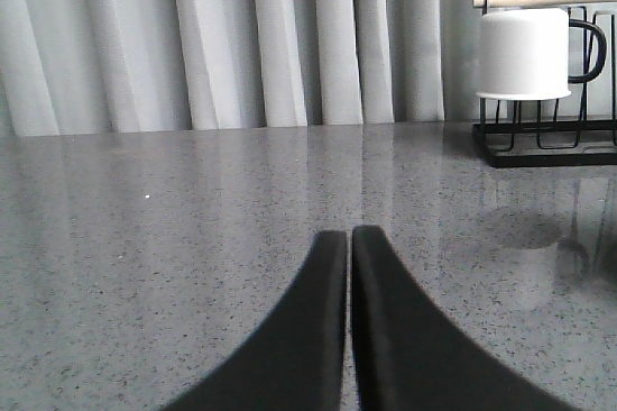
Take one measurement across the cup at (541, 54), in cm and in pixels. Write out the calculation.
Real span ≈ 8.8 cm
Edges: (541, 9), (541, 99)
Span in the image = 99 − 9 = 90 px
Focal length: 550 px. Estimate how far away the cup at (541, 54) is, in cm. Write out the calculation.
Distance = focal length × real span ÷ span in the image = 550 × 8.8 ÷ 90 = 53.8 cm
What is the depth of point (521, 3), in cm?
60.8
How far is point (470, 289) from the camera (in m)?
0.37
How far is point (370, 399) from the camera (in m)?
0.07
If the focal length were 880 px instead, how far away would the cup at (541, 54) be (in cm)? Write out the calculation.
Distance = focal length × real span ÷ span in the image = 880 × 8.8 ÷ 90 = 86.0 cm
